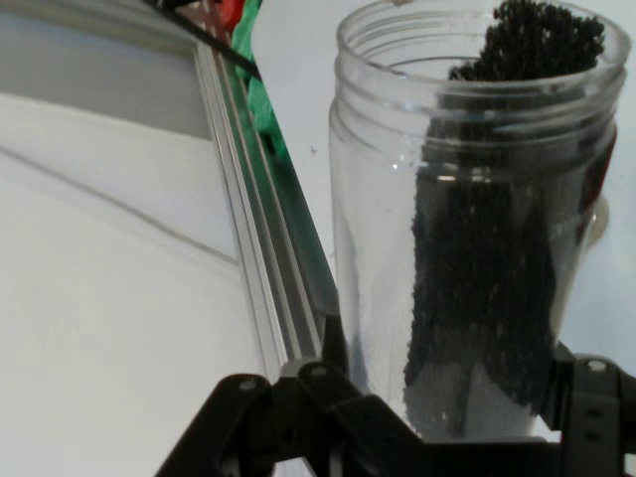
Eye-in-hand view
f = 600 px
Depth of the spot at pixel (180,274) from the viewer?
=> 30.0 in
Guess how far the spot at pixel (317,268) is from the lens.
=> 32.9 in
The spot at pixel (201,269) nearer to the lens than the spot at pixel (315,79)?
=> No
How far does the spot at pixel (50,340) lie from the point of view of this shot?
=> 24.2 in
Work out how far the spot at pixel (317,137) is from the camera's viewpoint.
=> 25.1 in
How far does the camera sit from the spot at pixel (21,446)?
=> 20.7 in
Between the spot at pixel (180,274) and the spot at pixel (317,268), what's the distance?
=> 7.4 in
